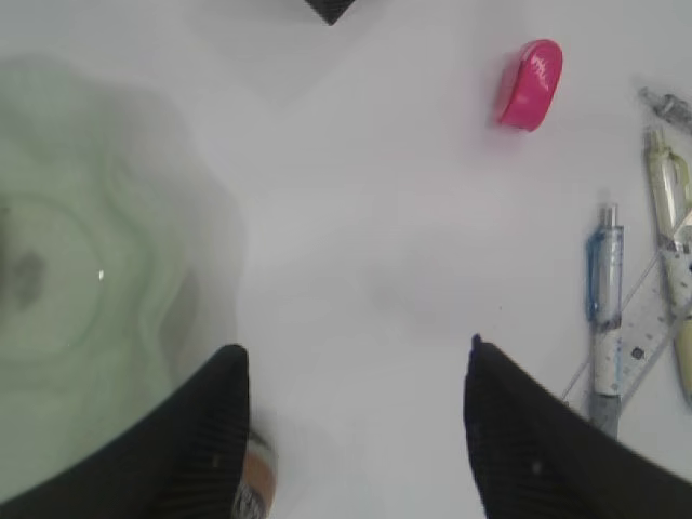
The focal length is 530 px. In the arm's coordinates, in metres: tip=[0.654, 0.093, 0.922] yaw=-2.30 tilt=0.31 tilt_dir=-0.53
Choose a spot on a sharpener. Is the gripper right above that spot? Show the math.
Sharpener: pixel (528, 83)
Spot straight below the gripper: (372, 284)
Gap right in the image: about 0.070 m
Gap up in the image: about 0.096 m
Image right, in the arm's axes = (cos(yaw), sin(yaw)) = (cos(-2.30), sin(-2.30)) = (-0.666, -0.746)
Image up, in the arm's axes = (-sin(yaw), cos(yaw)) = (0.746, -0.666)
Move = gap right * image right + gap up * image up = 0.070 * (-0.666, -0.746) + 0.096 * (0.746, -0.666) = (0.025, -0.116) m
Goal = tip + move = (0.654, 0.093) + (0.025, -0.116) = (0.679, -0.023) m
Length of the move = sqrt(0.025^2 + (-0.116)^2) = 0.119 m
Lined up (within 0.02 m)? 0.119 >= 0.02, so no
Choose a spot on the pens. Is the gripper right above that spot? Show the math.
Pens: pixel (606, 293)
Spot straight below the gripper: (372, 284)
Gap right in the image: about 0.117 m
Gap up in the image: about -0.002 m
Image right, in the arm's axes = (cos(yaw), sin(yaw)) = (cos(-2.30), sin(-2.30)) = (-0.666, -0.746)
Image up, in the arm's axes = (-sin(yaw), cos(yaw)) = (0.746, -0.666)
Move = gap right * image right + gap up * image up = 0.117 * (-0.666, -0.746) + (-0.002) * (0.746, -0.666) = (-0.079, -0.086) m
Goal = tip + move = (0.654, 0.093) + (-0.079, -0.086) = (0.575, 0.007) m
Length of the move = sqrt((-0.079)^2 + (-0.086)^2) = 0.117 m
Lined up (within 0.02 m)? 0.117 >= 0.02, so no
